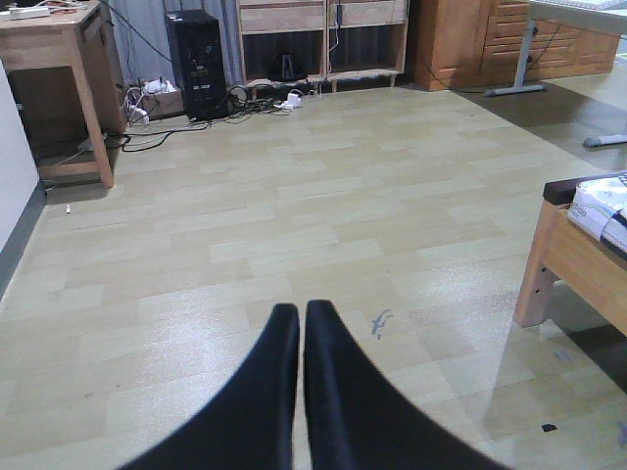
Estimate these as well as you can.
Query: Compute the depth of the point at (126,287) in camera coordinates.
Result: 1.51 m, roughly.
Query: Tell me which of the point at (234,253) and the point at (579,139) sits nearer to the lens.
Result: The point at (234,253), by the look of it.
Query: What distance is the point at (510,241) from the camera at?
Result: Somewhere near 1.81 m.
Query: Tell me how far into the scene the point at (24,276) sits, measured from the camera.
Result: It's 1.57 m away.
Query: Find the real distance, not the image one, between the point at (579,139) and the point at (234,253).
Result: My estimate is 2.07 m.
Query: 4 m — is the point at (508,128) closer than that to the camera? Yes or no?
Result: Yes.
